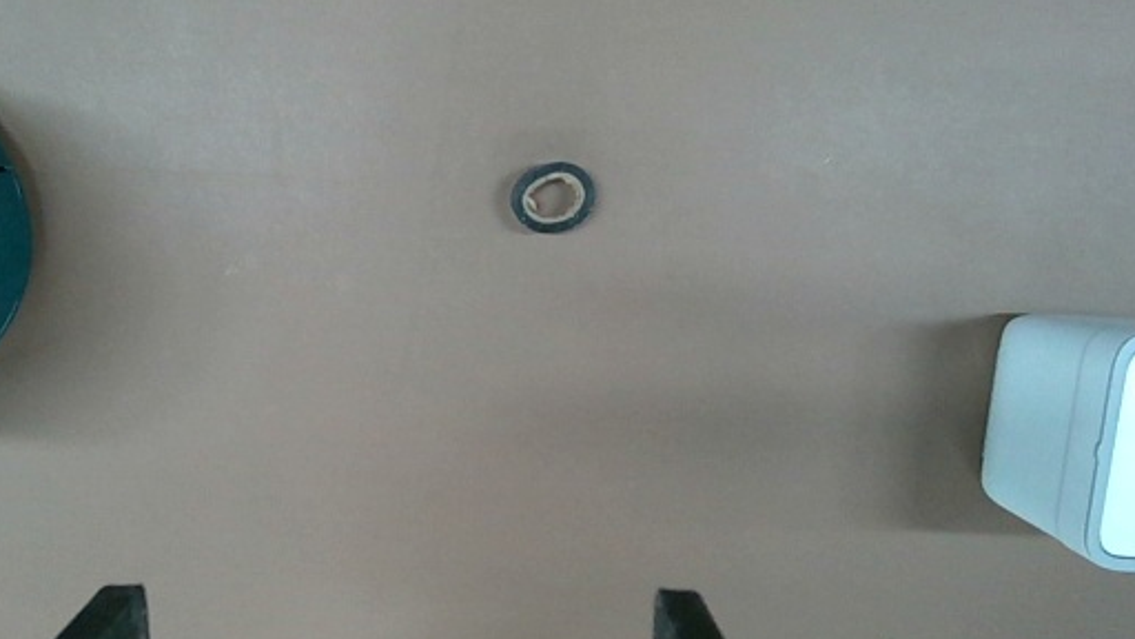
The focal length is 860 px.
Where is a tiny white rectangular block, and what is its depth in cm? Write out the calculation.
Pixel: (1071, 438)
Opposite edges: (1069, 318), (1069, 546)
Apparent size = 546 − 318 = 228 px
True size ≈ 14.7 cm
Depth = focal length × true size ÷ apparent size = 860 × 14.7 ÷ 228 = 55.4 cm
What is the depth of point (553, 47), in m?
0.591
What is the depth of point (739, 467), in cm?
63.2
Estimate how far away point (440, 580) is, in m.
0.643
